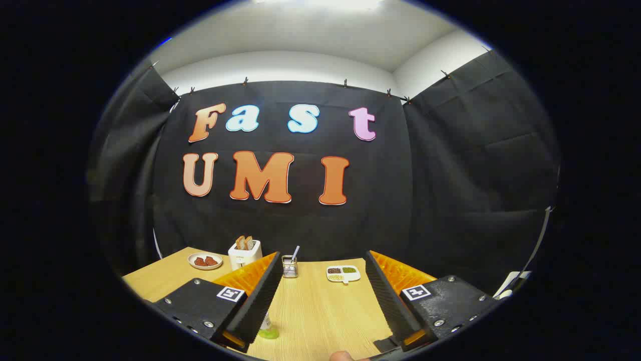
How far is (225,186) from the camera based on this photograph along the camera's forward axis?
2.752 feet

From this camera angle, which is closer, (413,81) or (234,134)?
(234,134)

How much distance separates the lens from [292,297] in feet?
1.56

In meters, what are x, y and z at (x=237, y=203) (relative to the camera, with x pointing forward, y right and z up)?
(0.835, -0.497, -0.107)

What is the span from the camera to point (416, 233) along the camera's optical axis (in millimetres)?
908

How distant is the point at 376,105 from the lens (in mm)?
1039

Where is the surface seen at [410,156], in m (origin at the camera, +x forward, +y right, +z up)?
(1.031, 0.608, 0.248)

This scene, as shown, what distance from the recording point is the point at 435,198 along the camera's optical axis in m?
0.83

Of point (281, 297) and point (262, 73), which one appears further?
point (262, 73)

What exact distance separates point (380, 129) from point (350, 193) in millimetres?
549

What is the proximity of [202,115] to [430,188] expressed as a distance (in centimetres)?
172.5

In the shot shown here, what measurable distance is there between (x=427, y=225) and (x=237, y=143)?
4.311 ft

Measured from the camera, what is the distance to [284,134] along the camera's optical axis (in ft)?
2.99

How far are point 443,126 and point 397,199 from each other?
65.4 cm

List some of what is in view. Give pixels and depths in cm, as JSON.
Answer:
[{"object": "table", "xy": [320, 306], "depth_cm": 42.3}]

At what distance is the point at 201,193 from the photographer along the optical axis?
2.706 feet

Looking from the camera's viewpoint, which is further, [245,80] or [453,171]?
[245,80]

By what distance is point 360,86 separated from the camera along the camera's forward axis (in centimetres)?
119.4
